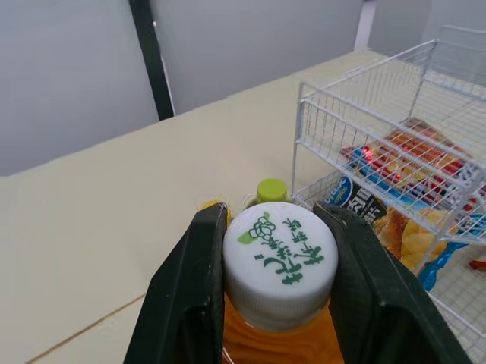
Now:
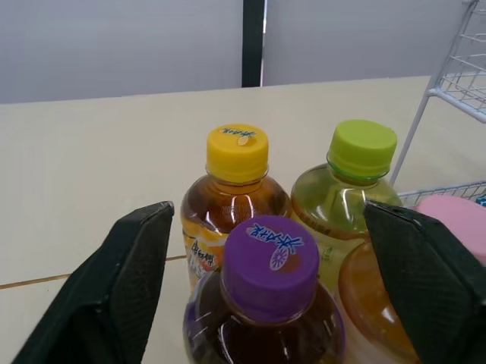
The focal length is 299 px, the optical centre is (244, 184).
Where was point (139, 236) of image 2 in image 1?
on the gripper
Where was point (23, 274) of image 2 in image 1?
[66, 329]
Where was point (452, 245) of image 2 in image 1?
on the gripper
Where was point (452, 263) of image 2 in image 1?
on the gripper
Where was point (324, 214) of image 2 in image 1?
hidden
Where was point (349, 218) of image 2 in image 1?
hidden
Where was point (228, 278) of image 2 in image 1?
on the gripper
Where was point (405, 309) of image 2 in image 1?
on the gripper
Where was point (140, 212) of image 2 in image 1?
on the gripper
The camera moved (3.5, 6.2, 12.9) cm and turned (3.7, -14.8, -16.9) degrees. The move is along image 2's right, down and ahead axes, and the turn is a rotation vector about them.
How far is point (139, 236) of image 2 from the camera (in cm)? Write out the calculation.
Match in image 1: it moves with the camera, so can't triangulate
Estimated depth ≈ 7.3 cm
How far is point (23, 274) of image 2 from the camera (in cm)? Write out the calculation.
Match in image 1: (66, 329)
Lens distortion: small
Corrected for the turn = (66, 329) rotated by (-3.7, 14.8, 16.9) degrees = (122, 291)
Disparity in x = 122 − 23 = 99 px
Pixels from centre = 122 − 244 = -122 px
Depth = (focal length × move right − pixels from centre × move ahead) / disparity = (299 × 3.5 − (-122) × 12.9) / 99 = (1046.5 − (-1573.8)) / 99 = 2620.3 / 99 = 26.5 cm
